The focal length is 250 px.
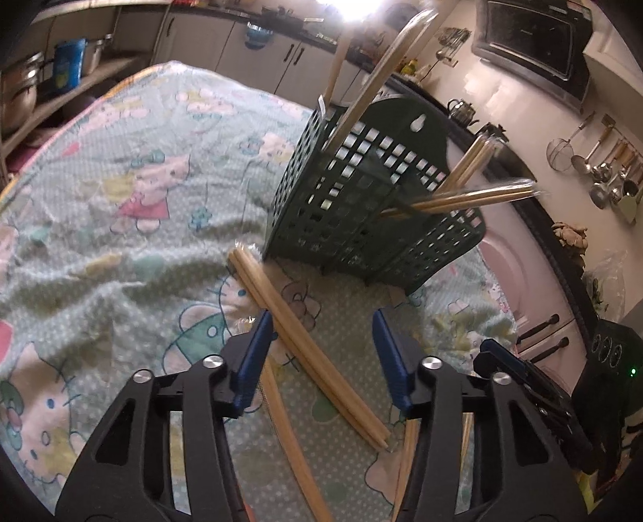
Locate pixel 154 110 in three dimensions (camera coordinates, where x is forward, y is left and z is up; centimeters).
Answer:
(24.8, 23.6, 20.7)

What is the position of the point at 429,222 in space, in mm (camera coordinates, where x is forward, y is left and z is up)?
(184, -87, 27)

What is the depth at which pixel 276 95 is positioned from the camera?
4.232 ft

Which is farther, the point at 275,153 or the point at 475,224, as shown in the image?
the point at 275,153

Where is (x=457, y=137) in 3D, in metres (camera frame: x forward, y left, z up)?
(0.609, -0.415, 0.361)

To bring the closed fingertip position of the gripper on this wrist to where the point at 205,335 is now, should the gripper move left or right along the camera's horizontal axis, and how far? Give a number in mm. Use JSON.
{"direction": "left", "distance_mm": 74}

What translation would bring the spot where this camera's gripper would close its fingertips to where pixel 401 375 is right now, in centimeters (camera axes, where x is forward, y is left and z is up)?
(-5.6, -2.8, -0.6)

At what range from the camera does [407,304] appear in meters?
0.25

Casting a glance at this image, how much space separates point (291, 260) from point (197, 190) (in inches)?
4.47

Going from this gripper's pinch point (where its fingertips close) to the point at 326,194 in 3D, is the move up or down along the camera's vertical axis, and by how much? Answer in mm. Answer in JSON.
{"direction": "up", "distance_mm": 76}

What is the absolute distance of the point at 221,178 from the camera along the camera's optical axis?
233 millimetres

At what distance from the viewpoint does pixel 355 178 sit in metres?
0.15

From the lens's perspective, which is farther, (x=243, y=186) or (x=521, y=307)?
(x=521, y=307)

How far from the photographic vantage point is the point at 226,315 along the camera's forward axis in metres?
0.16

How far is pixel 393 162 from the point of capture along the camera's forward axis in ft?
0.71

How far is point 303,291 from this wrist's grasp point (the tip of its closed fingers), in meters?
0.07

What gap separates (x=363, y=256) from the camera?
220 millimetres

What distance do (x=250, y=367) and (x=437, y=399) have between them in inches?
2.52

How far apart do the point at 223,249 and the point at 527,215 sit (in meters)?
0.59

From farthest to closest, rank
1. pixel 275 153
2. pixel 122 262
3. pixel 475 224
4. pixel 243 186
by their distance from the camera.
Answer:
pixel 275 153 → pixel 243 186 → pixel 475 224 → pixel 122 262

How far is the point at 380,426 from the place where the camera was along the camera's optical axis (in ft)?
0.49

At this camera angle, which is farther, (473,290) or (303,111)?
(303,111)

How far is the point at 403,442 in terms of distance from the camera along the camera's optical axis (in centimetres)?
15.3

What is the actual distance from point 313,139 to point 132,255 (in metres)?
0.15

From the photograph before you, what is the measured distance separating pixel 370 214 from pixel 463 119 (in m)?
1.10

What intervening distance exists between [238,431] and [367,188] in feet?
0.57

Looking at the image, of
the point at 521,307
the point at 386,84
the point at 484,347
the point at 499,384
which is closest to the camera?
the point at 499,384
